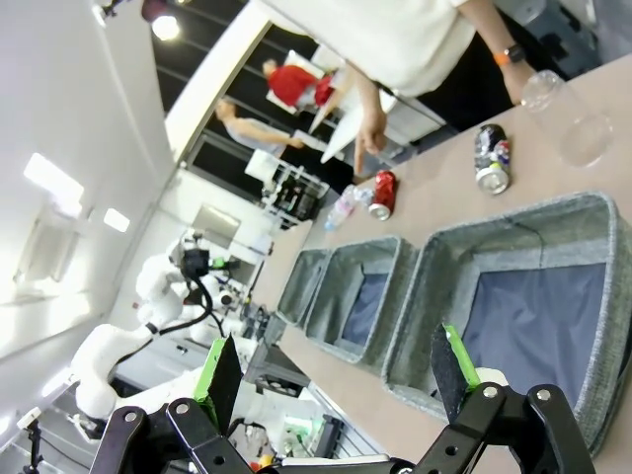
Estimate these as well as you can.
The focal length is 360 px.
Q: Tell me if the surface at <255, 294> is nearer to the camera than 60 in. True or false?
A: false
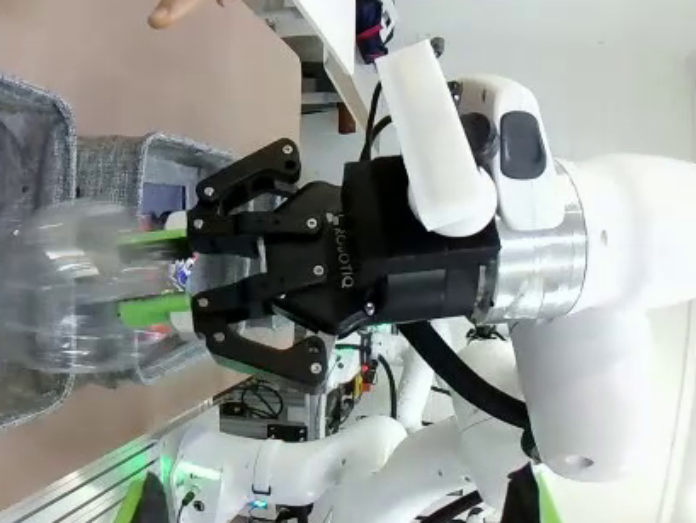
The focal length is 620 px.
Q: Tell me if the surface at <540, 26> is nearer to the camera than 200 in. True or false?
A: true
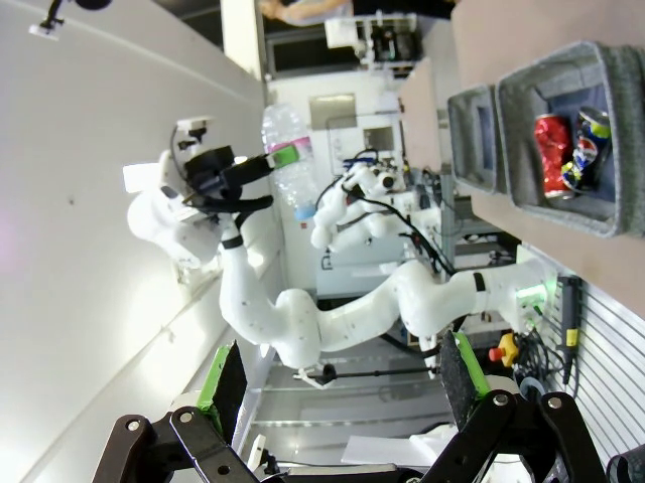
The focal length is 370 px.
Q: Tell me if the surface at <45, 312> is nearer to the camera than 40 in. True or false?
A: false
